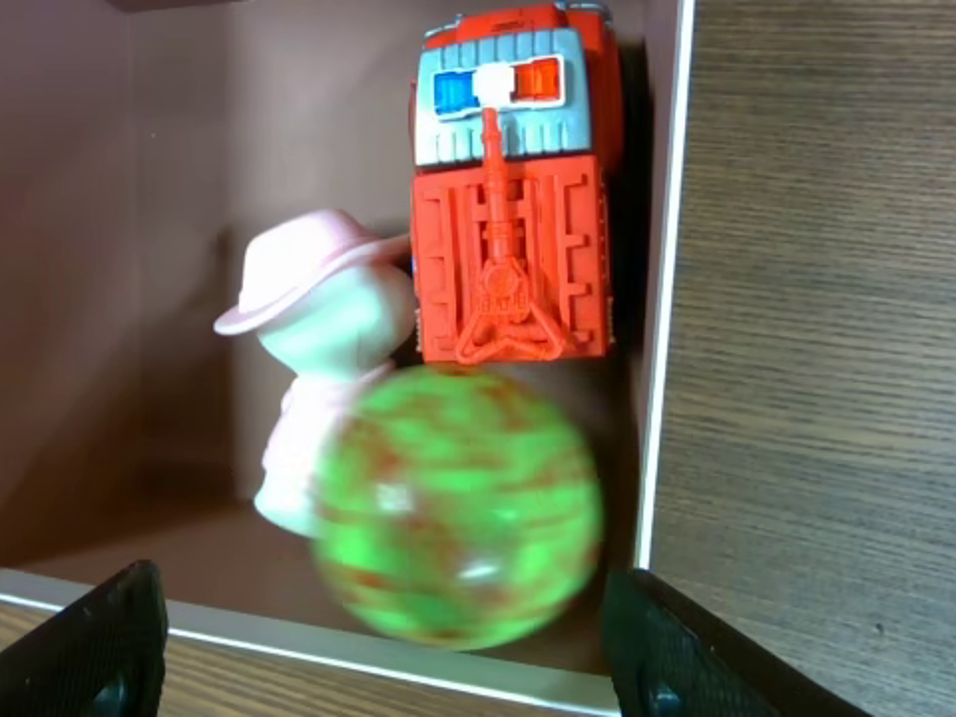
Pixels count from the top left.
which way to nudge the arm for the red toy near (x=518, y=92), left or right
right
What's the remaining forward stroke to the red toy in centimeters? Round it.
about 9cm
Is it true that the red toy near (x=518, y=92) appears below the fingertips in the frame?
no
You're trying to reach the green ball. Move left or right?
right
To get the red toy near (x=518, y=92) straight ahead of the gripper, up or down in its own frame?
up
